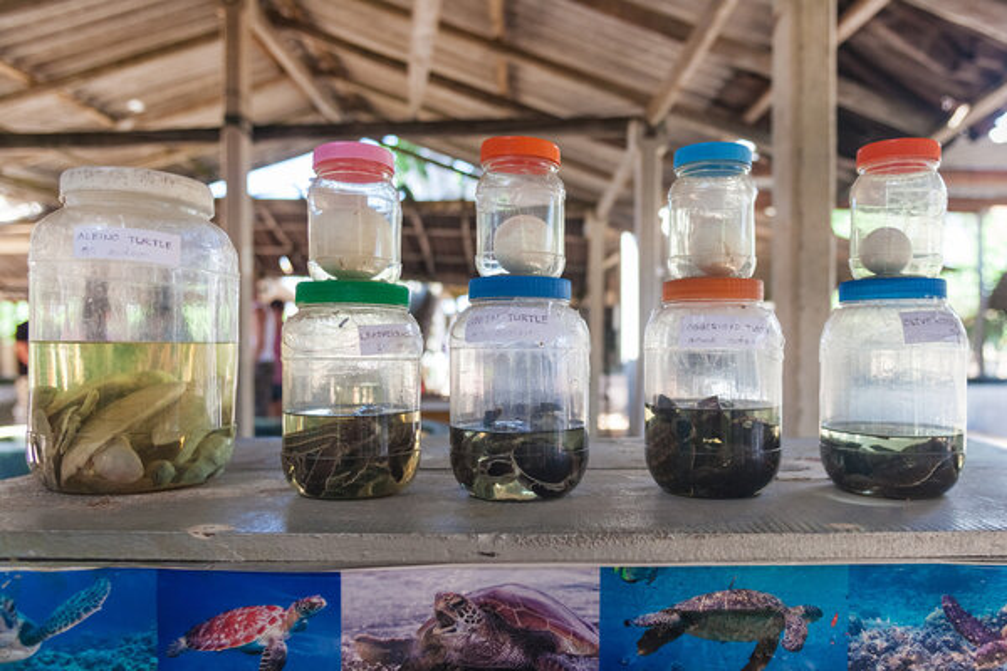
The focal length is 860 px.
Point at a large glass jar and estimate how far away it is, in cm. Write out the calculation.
Pixel: (130, 336)
Edges: (130, 490), (133, 171)
Size in pixels = sqrt((133 - 130)**2 + (490 - 171)**2) = 319 px
Real size ~ 26.4 cm
Distance = focal length * real size / size in pixels = 860 * 26.4 / 319 = 71.2 cm
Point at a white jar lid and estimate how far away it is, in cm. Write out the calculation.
Pixel: (138, 185)
Edges: (61, 175), (212, 195)
Size in pixels = sqrt((212 - 61)**2 + (195 - 175)**2) = 152 px
Real size ~ 12.5 cm
Distance = focal length * real size / size in pixels = 860 * 12.5 / 152 = 70.7 cm
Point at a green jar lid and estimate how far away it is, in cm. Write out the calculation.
Pixel: (351, 292)
Edges: (297, 291), (408, 294)
Size in pixels = sqrt((408 - 297)**2 + (294 - 291)**2) = 111 px
Real size ~ 8.6 cm
Distance = focal length * real size / size in pixels = 860 * 8.6 / 111 = 66.6 cm
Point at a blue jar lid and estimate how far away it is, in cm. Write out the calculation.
Pixel: (893, 289)
Edges: (840, 291), (947, 287)
Size in pixels = sqrt((947 - 840)**2 + (291 - 287)**2) = 107 px
Real size ~ 8.5 cm
Distance = focal length * real size / size in pixels = 860 * 8.5 / 107 = 68.3 cm
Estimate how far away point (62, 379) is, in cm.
69.4
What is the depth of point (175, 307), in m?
0.74
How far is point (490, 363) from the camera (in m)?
0.83
